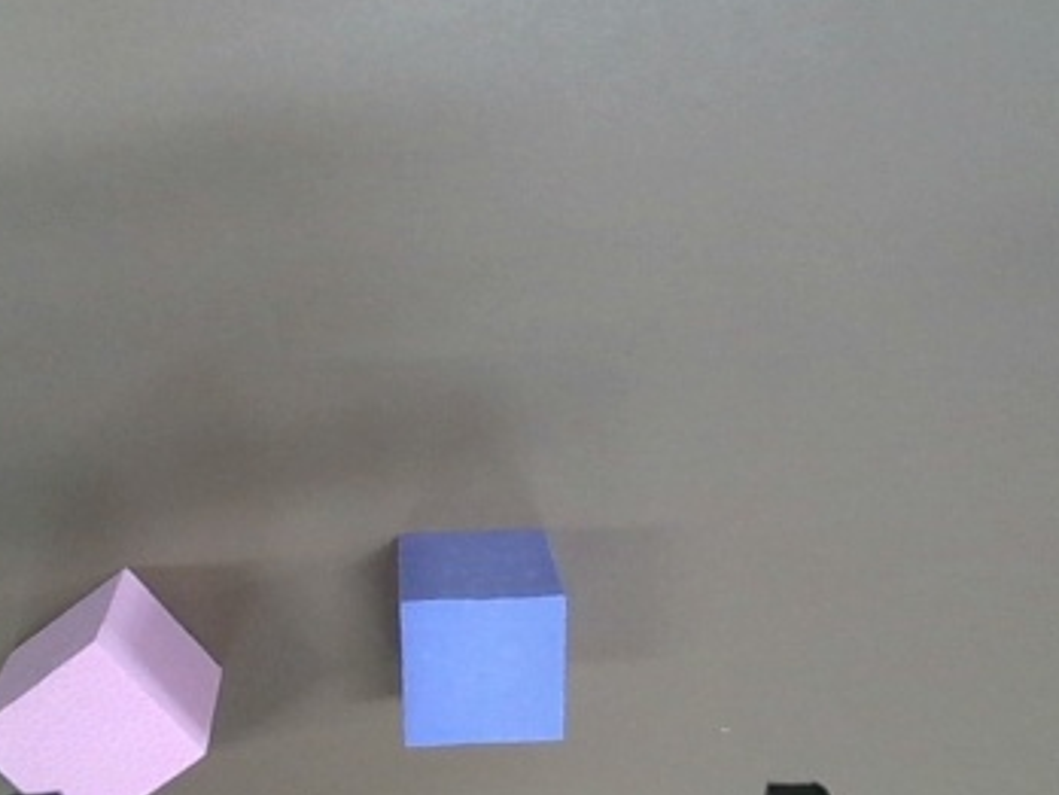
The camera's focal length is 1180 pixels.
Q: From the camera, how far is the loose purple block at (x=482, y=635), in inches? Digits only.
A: 16.7
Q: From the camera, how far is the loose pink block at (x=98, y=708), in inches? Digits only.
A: 16.3
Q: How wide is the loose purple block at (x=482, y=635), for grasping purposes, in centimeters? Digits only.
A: 6.0
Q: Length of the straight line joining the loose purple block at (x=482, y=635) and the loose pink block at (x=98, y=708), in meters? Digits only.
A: 0.138
